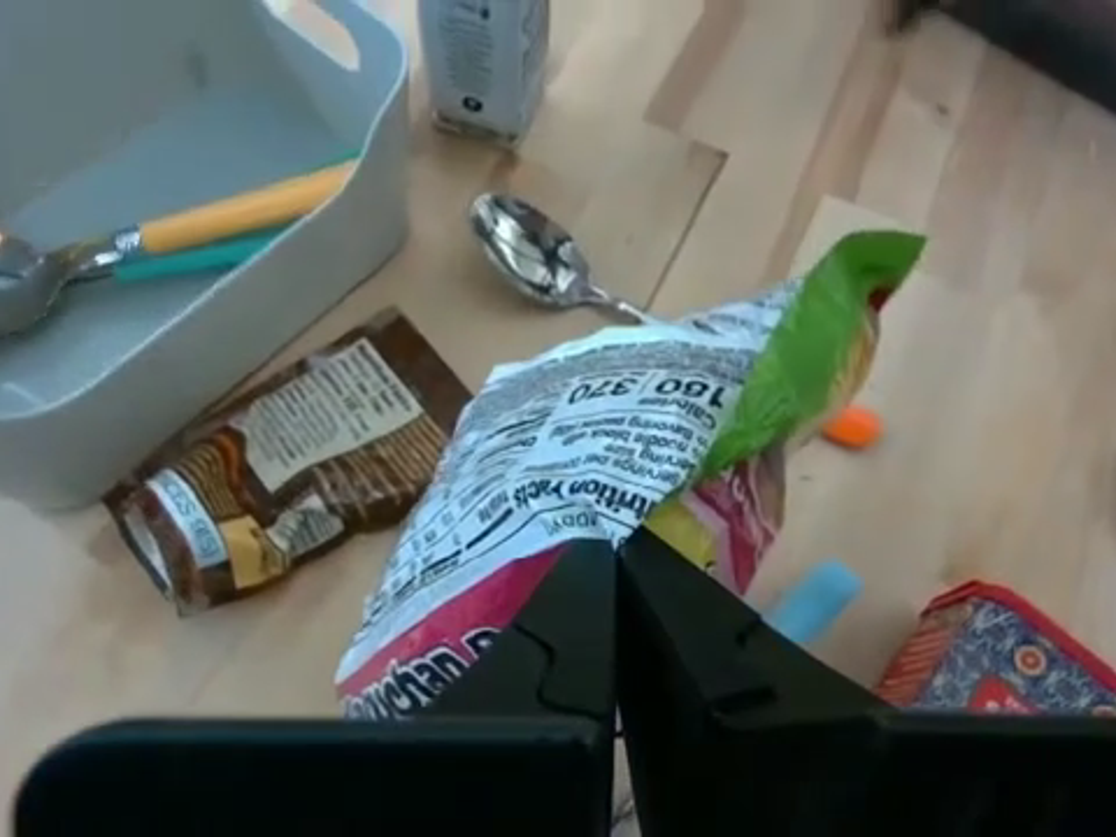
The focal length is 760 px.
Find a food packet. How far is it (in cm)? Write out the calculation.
Location: (294, 473)
Endpoints: (137, 557), (459, 380)
Size in pixels = sqrt((459 - 137)^2 + (557 - 380)^2) = 367 px
Actual size: about 12.0 cm
Distance from the camera = focal length * actual size / size in pixels = 760 * 12.0 / 367 = 24.9 cm
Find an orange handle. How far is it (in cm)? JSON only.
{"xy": [254, 210], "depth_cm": 27.2}
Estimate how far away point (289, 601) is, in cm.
24.7
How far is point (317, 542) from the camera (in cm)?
24.4
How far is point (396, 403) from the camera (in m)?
0.274
